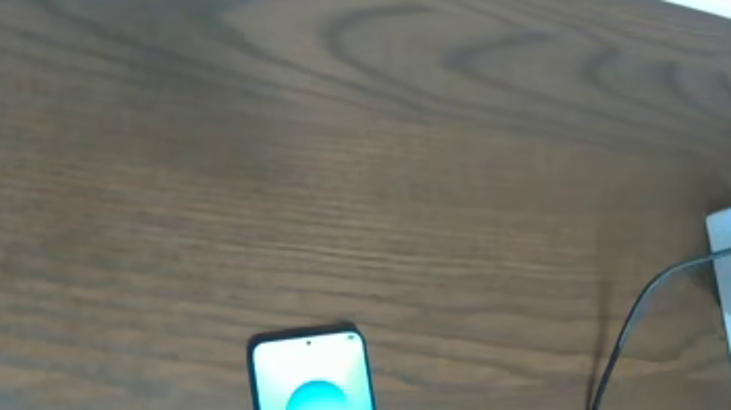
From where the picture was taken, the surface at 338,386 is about 40 cm away.
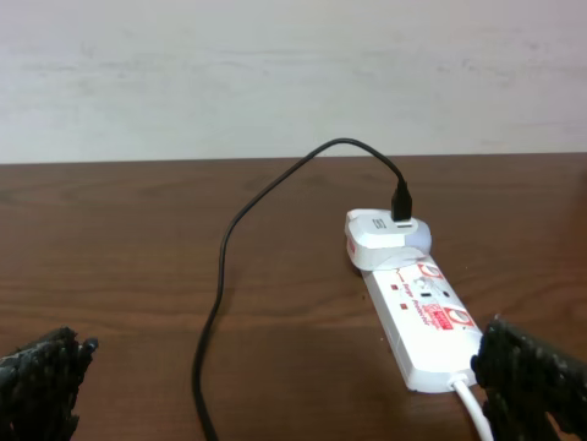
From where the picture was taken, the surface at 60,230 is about 44 cm away.
